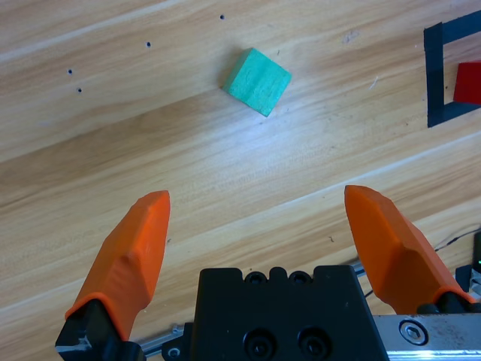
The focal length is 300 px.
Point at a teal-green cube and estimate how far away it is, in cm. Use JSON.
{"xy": [257, 82], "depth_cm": 23.8}
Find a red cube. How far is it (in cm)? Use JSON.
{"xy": [467, 83], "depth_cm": 30.3}
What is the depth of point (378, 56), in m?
0.289
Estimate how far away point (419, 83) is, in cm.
30.8
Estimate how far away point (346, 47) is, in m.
0.280
